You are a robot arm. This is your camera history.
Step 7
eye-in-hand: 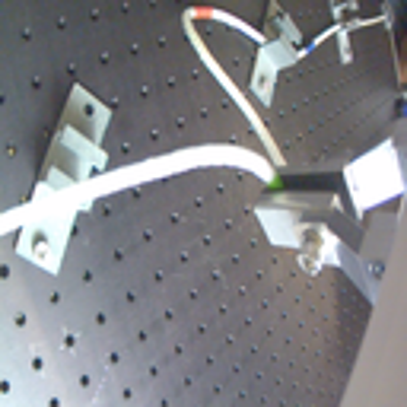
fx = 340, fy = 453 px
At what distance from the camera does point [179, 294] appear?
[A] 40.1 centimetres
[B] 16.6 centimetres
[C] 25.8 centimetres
C
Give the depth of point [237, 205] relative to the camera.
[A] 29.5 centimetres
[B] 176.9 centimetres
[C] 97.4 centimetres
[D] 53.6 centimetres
A
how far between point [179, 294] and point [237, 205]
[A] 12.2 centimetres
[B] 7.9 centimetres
B
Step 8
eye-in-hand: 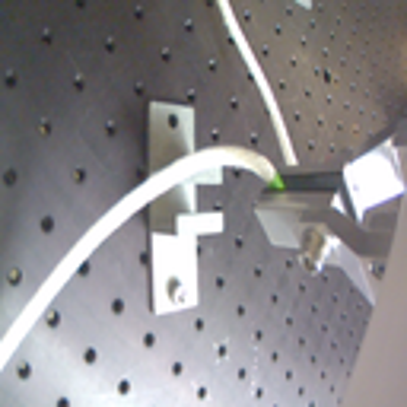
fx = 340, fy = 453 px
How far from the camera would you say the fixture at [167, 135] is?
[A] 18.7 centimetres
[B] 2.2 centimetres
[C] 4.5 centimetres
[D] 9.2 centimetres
A
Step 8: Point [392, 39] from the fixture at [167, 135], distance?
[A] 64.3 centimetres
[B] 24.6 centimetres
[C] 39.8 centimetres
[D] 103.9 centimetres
C
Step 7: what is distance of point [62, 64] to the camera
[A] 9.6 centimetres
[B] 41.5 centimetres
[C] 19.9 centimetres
C
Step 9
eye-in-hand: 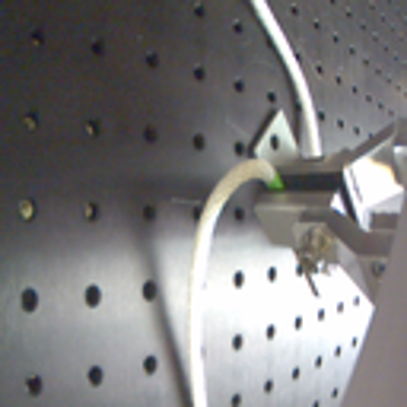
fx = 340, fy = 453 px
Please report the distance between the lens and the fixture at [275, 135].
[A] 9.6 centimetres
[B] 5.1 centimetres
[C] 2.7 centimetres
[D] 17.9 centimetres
D
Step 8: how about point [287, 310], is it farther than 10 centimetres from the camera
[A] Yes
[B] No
A
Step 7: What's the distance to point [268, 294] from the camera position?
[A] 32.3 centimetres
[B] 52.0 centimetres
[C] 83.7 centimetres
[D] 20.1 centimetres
A
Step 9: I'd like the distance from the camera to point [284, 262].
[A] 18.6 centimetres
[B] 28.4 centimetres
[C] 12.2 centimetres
A
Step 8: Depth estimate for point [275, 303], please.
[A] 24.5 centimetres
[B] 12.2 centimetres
A
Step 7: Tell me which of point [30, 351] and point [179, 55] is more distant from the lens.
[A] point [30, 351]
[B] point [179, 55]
B
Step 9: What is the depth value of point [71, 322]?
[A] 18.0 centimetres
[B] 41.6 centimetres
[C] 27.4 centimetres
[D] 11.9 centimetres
D
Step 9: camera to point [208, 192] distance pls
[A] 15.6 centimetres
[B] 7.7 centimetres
A
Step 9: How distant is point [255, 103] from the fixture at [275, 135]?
1.7 centimetres
